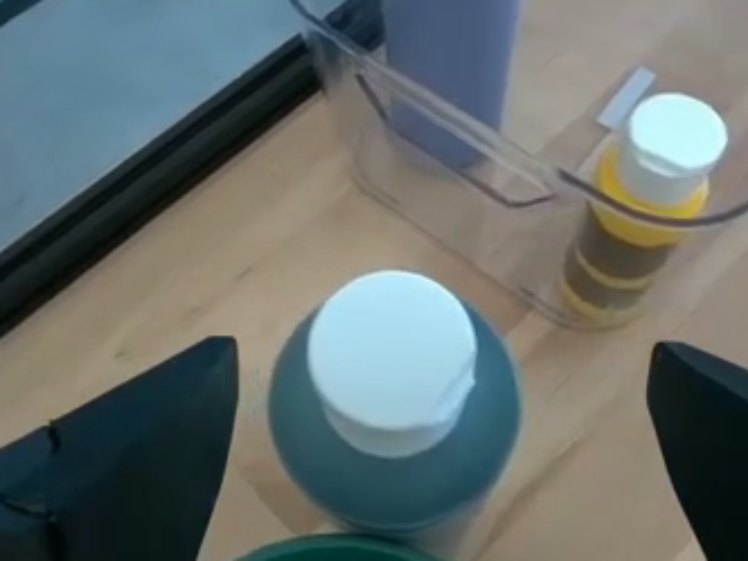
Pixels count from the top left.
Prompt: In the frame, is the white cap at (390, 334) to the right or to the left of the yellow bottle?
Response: Left.

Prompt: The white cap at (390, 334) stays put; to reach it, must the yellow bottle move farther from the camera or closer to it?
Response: Closer.

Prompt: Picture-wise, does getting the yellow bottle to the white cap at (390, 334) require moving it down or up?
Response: Down.

